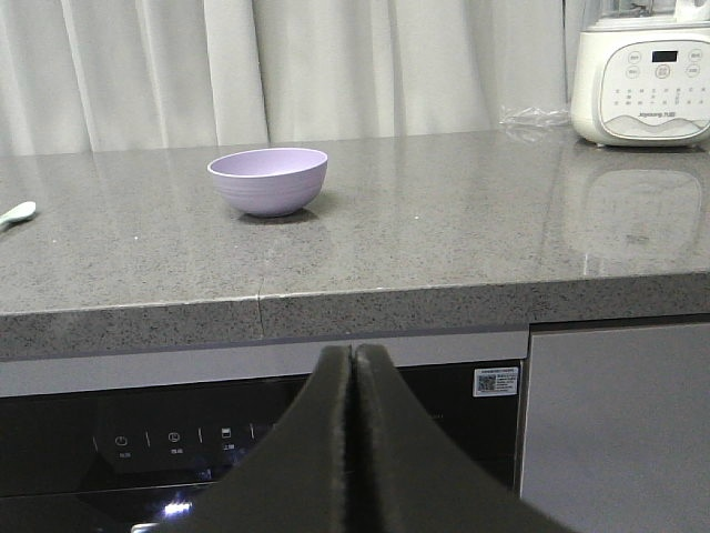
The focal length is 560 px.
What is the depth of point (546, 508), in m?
0.560
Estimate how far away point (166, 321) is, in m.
0.443
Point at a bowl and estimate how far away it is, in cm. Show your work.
Location: (269, 181)
Edge pixels: (214, 182), (323, 182)
Span in the image = 323 − 214 = 109 px
Real span ≈ 11.4 cm
Depth = focal length × real span ÷ span in the image = 560 × 11.4 ÷ 109 = 58.6 cm
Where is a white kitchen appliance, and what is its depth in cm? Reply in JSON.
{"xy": [646, 72], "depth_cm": 75.7}
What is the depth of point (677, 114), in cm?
76.5
